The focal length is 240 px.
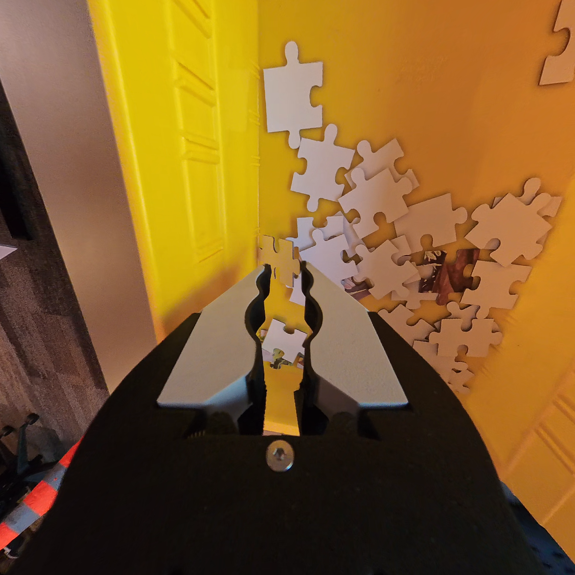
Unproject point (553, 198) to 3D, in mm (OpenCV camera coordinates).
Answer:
(154, -51, 139)

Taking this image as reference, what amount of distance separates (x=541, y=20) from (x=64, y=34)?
0.266 m

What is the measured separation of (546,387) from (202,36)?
24.8 centimetres

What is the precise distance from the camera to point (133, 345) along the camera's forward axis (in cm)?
25.2

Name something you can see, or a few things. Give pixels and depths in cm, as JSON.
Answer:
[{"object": "yellow bin", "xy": [186, 155], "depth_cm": 9.7}]

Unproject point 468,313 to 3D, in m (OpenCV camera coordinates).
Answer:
(0.130, 0.018, 0.174)

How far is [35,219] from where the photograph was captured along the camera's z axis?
104.7cm

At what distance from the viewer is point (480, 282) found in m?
0.163

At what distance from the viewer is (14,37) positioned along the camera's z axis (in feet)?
0.519

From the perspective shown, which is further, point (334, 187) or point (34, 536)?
point (334, 187)

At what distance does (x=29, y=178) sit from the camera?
974 millimetres

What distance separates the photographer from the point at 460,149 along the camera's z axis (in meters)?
0.139

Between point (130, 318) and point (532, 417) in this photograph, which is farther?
point (130, 318)

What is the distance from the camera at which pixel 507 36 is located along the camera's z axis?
0.119 meters

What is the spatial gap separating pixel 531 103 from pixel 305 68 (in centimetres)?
12.2

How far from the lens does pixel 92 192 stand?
0.630 feet

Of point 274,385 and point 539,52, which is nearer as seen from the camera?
point 539,52

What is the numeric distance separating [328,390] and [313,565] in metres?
0.035
